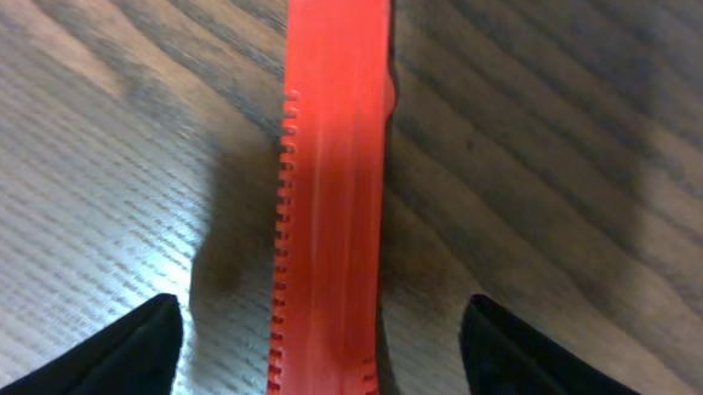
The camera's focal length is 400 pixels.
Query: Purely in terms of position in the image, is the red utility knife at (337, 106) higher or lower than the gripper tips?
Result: higher
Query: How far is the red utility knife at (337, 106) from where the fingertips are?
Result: 51 millimeters
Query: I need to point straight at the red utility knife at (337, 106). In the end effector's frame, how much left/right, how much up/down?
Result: 5 millimeters right / 48 millimeters up
